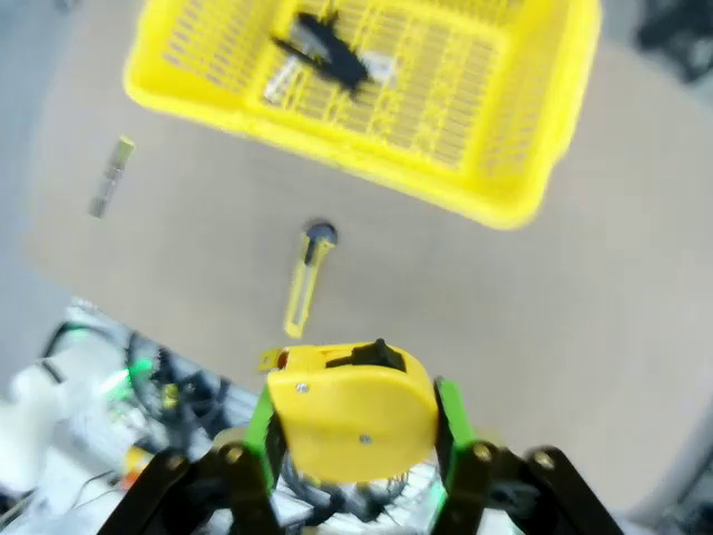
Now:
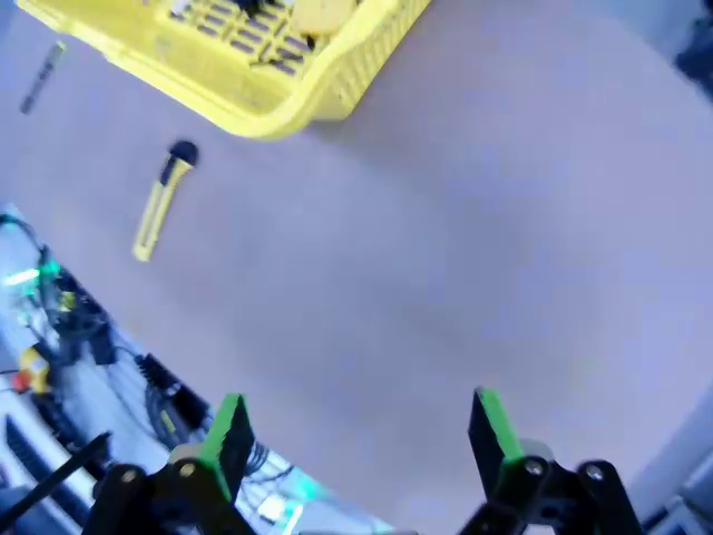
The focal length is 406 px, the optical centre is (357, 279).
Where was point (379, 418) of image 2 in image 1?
[530, 410]
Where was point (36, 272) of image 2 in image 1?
[125, 372]
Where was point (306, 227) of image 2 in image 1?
[452, 276]
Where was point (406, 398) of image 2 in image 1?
[548, 388]
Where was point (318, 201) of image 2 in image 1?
[457, 253]
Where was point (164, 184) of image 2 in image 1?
[308, 264]
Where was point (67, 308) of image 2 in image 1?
[172, 399]
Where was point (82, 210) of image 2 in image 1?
[207, 302]
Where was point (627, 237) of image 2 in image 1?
[673, 226]
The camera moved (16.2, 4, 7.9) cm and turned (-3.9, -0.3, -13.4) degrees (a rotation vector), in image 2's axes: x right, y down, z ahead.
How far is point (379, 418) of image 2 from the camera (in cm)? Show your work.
Match in image 1: (530, 410)
Lens distortion: too large to triangulate
Depth ~ 40.2 cm
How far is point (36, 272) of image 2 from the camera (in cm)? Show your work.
Match in image 1: (125, 372)
Lens distortion: too large to triangulate
Depth ~ 62.6 cm
